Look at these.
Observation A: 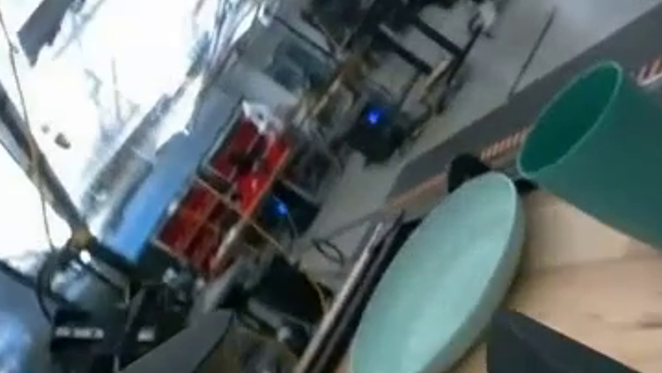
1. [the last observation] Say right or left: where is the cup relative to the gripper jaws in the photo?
right
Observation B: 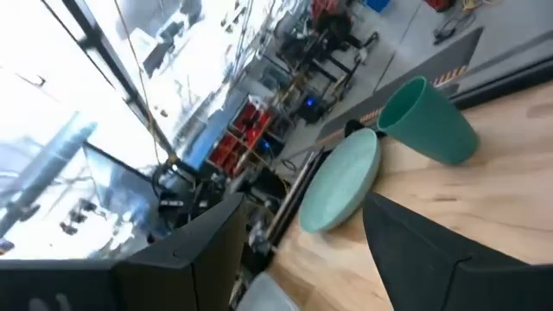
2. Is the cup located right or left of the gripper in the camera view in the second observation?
right
